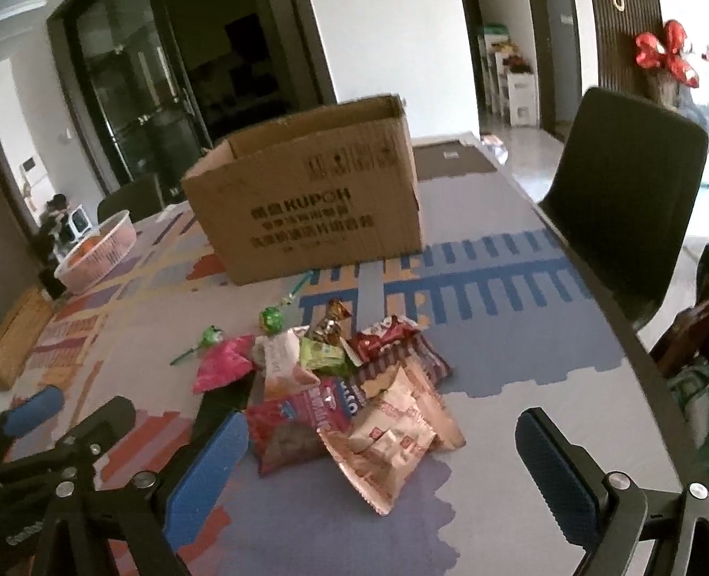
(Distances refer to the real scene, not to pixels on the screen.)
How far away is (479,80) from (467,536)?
4.300 m

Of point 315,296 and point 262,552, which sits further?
point 315,296

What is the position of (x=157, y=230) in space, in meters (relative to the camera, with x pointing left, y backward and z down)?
(0.479, -0.698, -0.146)

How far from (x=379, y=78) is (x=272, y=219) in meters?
1.225

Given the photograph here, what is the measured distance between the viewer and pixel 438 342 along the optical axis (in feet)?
0.845

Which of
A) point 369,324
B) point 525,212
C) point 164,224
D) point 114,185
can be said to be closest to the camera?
point 369,324

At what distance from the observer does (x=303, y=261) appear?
364 mm

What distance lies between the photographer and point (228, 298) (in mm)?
383

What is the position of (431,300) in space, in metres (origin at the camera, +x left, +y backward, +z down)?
(-0.069, -0.295, 0.011)

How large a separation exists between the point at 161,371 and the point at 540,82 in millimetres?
3733

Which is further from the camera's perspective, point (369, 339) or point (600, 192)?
point (600, 192)

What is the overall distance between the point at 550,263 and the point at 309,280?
0.257 meters

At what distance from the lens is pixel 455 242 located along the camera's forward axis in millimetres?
353

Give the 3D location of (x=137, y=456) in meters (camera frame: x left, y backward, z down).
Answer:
(0.212, -0.236, 0.154)

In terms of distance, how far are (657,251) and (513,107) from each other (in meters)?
3.203

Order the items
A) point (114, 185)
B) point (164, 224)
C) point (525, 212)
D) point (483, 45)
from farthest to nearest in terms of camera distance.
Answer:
point (483, 45) → point (114, 185) → point (164, 224) → point (525, 212)

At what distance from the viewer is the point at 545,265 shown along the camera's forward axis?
0.291 m

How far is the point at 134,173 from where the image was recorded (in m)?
1.687

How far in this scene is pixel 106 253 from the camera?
59.3 centimetres

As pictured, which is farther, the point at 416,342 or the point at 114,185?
the point at 114,185

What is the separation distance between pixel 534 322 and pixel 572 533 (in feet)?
0.713

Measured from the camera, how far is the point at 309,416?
216 mm

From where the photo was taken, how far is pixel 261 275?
38.0cm
